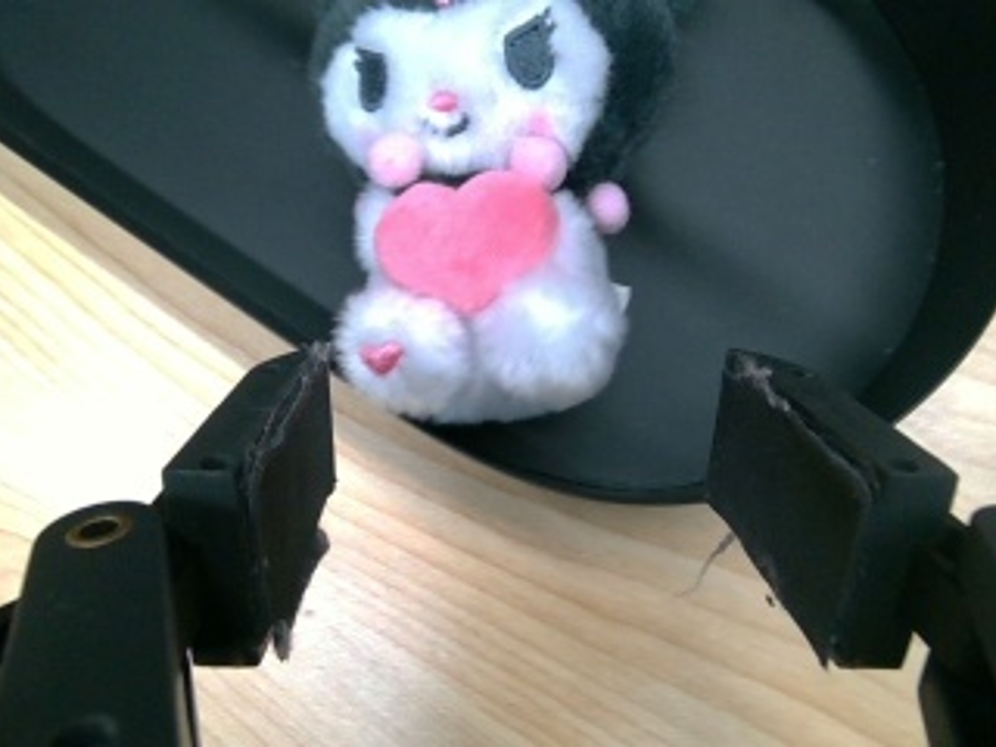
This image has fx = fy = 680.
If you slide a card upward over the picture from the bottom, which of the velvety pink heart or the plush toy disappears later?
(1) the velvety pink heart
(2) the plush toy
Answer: (2) the plush toy
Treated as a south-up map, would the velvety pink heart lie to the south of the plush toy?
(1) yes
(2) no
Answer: (2) no
